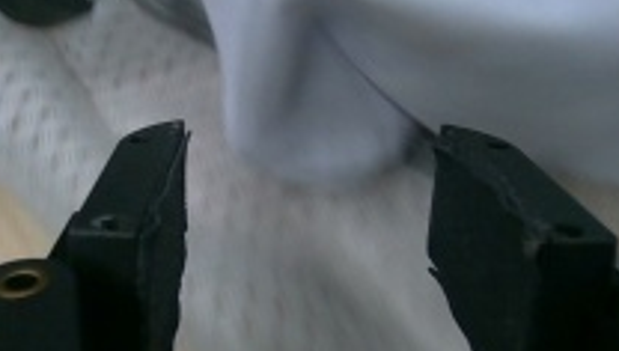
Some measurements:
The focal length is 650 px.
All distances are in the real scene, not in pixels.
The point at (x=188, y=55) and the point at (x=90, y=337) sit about 9 cm from each other.
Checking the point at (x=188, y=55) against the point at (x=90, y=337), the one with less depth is the point at (x=90, y=337).
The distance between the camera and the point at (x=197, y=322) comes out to 14 cm.
